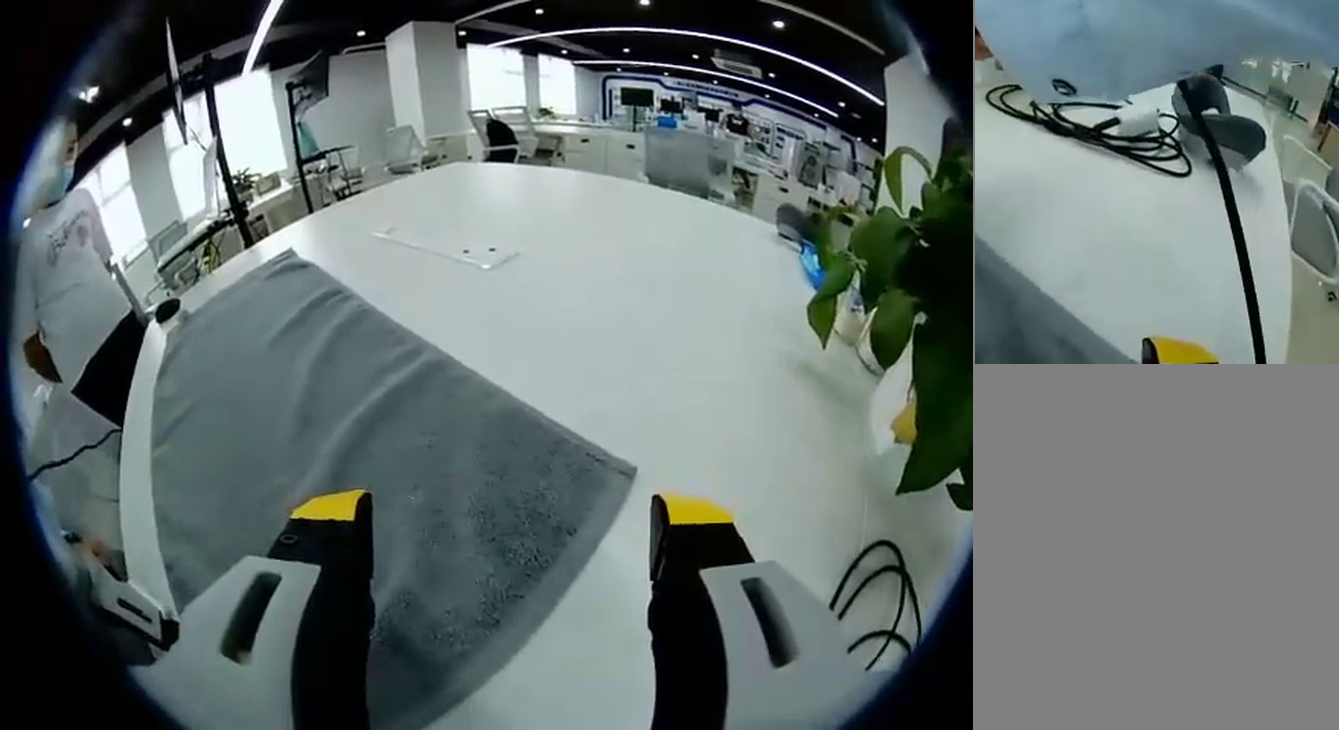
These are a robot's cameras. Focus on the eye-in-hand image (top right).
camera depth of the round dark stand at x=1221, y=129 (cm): 36
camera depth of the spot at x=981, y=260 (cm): 14
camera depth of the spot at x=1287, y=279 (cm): 25
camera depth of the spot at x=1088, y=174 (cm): 27
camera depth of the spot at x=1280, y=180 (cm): 47
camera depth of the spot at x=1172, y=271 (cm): 20
